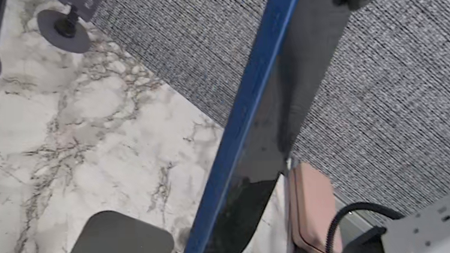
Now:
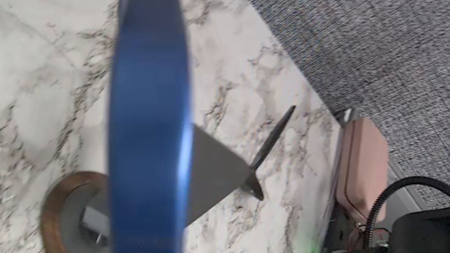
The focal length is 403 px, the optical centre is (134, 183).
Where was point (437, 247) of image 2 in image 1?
out of view
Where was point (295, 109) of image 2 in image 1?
hidden
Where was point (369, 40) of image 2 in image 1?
hidden
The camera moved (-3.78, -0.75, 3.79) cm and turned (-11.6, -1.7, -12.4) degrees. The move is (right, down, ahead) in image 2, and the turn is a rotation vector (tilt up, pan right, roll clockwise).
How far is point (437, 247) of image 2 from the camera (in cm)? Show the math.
In image 1: out of view, so can't triangulate
Depth ≈ 38.6 cm
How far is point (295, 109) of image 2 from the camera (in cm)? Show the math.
In image 1: hidden, so can't triangulate
Depth ≈ 57.7 cm
